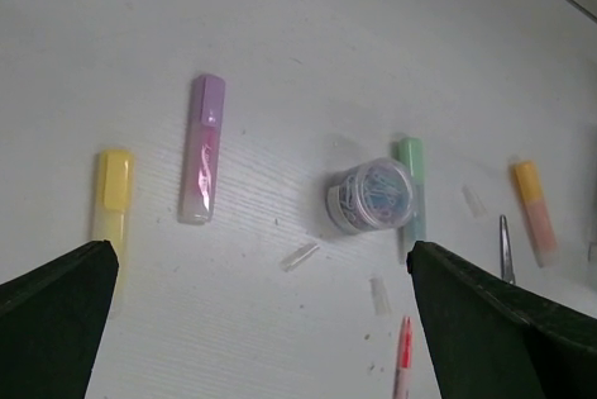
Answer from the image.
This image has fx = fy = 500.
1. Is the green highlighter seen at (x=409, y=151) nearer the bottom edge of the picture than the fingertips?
no
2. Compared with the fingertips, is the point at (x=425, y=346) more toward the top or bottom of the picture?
bottom
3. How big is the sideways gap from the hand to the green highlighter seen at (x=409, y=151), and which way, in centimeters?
right: 12.7
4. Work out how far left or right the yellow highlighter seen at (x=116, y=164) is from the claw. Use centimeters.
left: 11.0
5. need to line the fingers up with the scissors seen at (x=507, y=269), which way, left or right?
right
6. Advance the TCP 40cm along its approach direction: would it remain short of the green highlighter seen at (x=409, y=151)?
no
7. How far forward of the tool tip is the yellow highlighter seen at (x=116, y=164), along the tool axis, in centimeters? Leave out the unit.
15.7
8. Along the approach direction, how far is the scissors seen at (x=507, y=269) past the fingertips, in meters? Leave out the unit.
0.186
